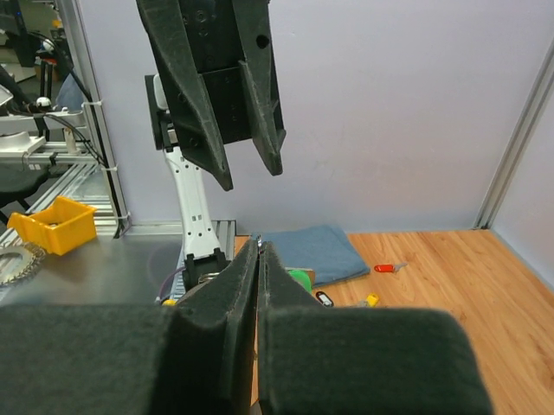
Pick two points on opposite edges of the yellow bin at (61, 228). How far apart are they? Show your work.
Actual size ≈ 18.4 cm
Opposite edges: (23, 239), (93, 212)
Size in pixels = sqrt((93 - 23)^2 + (239 - 212)^2) = 75 px
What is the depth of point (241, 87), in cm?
22.7
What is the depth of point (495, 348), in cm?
61.7
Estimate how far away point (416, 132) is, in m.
0.834
